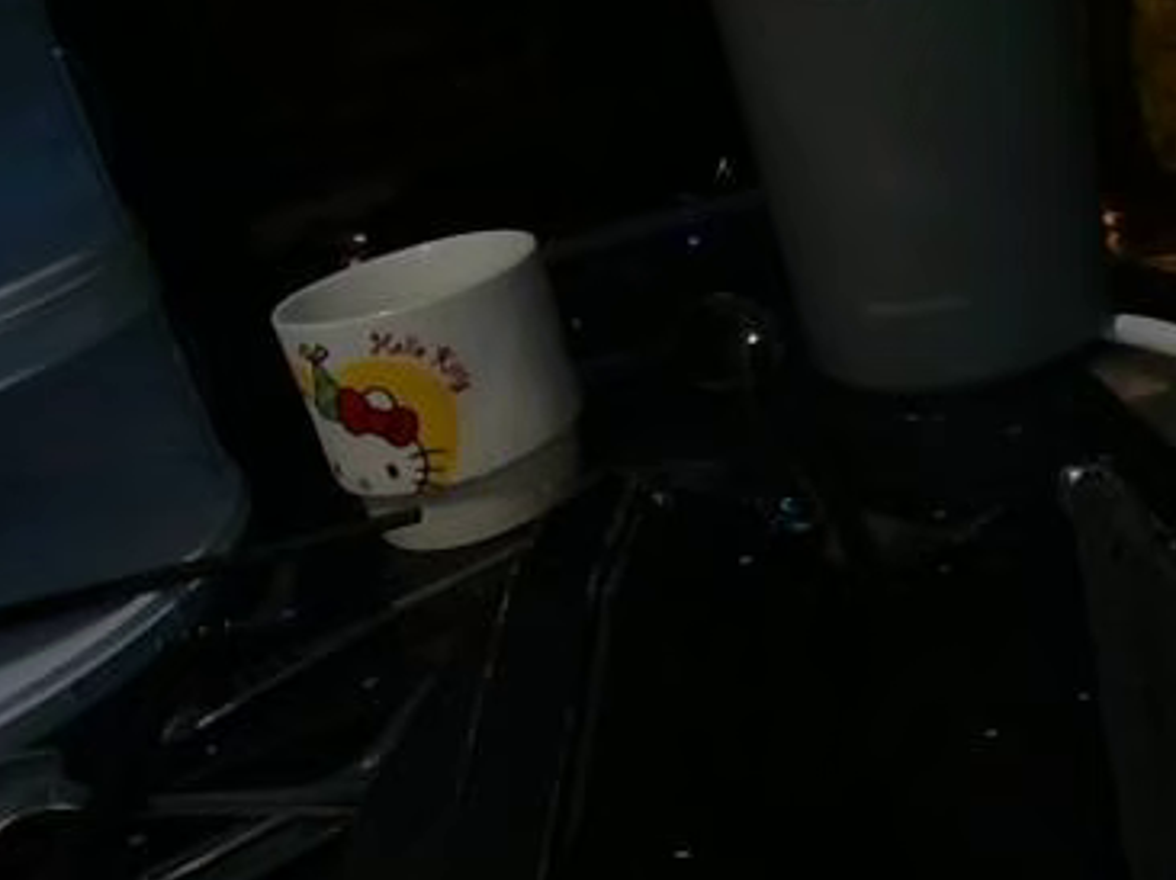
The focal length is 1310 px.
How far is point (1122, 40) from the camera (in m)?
0.48
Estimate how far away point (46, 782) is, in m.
0.32
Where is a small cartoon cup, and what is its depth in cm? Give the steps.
Location: (425, 351)
Edge pixels: (320, 435), (564, 354)
Span in the image = √((564 - 320)² + (435 - 354)²) = 257 px
True span ≈ 7.9 cm
Depth = focal length · true span / span in the image = 1310 · 7.9 / 257 = 40.3 cm
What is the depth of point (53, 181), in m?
0.43
